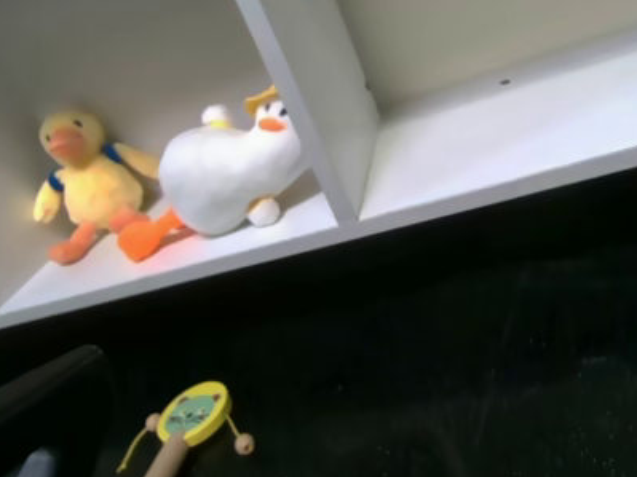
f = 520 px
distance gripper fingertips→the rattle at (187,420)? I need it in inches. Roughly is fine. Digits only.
11
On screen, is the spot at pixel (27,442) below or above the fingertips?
below
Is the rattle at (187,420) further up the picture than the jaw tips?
no
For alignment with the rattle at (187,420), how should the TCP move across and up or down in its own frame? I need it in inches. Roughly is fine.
left: 5, down: 8
